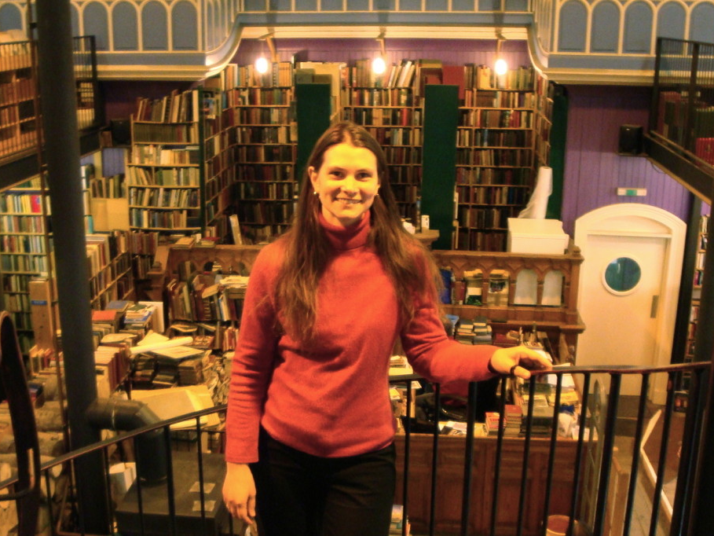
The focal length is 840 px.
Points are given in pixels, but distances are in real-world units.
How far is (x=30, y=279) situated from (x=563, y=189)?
20.6 ft

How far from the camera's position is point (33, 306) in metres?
8.48

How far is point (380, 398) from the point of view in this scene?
2.02 metres

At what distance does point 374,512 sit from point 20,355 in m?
1.16

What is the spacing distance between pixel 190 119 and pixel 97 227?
182cm

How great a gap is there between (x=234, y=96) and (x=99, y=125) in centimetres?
253

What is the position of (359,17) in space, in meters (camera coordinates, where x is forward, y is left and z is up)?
(11.70, -0.03, 3.48)

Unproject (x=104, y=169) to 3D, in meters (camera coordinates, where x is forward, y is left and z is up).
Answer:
(10.73, 3.23, 1.26)

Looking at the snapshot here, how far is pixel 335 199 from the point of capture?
198cm

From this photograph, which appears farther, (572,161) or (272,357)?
(572,161)

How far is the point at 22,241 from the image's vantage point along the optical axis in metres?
9.81

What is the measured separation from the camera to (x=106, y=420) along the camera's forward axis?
4.78 metres

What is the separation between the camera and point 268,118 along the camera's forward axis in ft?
40.5

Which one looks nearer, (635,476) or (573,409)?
(635,476)

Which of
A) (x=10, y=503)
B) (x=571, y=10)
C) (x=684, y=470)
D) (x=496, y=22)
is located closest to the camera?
(x=684, y=470)

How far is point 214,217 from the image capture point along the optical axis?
36.9ft

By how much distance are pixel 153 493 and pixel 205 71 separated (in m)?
6.87

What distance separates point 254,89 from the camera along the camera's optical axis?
1232 centimetres

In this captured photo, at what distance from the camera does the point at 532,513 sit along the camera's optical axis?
260 inches

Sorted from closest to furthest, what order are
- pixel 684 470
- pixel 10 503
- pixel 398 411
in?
pixel 684 470, pixel 10 503, pixel 398 411

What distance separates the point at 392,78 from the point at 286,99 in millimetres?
1590

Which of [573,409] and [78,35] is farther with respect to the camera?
[78,35]

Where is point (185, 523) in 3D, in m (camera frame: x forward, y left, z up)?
(3.80, 0.77, -1.15)
